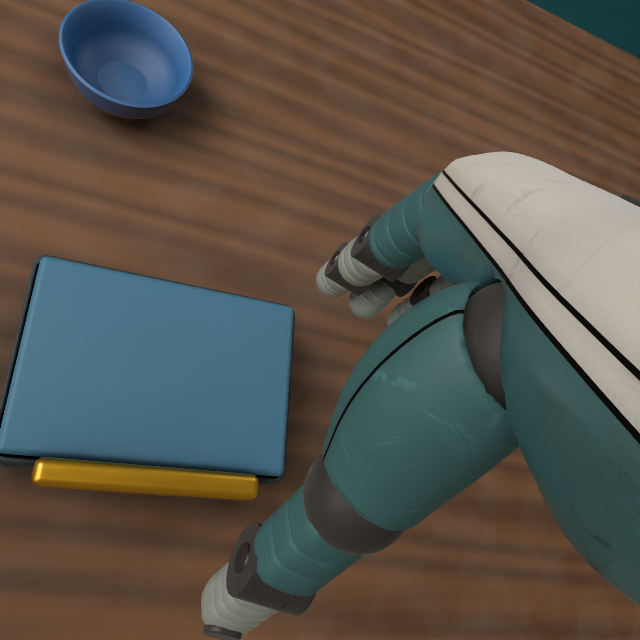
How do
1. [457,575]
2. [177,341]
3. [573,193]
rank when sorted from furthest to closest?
[457,575] → [177,341] → [573,193]

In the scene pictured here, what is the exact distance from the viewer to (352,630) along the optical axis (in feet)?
1.399

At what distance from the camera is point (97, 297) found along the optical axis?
36.2 cm

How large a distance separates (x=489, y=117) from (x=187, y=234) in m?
0.412

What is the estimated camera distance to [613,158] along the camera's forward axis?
2.499 feet

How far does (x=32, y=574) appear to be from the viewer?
353mm

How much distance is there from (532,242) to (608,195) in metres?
0.020

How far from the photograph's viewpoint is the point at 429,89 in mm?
646

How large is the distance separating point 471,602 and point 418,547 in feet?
0.217

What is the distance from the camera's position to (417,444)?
9.2 centimetres

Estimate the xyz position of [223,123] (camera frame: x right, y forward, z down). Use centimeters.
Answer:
(-8.7, 51.4, -17.7)

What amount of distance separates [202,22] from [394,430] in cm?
54.9

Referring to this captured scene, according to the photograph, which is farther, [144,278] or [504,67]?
[504,67]

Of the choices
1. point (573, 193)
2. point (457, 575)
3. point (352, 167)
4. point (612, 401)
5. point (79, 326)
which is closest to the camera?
point (612, 401)

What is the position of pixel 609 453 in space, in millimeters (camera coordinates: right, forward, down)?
(31, 60, 14)

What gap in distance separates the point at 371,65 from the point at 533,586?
54.2cm

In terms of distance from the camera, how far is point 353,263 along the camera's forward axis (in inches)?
7.32

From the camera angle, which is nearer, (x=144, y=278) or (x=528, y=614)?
(x=144, y=278)

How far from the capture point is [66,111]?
454 millimetres

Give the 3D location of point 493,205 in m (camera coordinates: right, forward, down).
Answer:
(0.031, 0.102, -0.021)

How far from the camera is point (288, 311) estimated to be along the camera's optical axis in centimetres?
41.7

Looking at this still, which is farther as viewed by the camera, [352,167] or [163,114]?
[352,167]

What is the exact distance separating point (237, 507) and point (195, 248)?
0.206 m
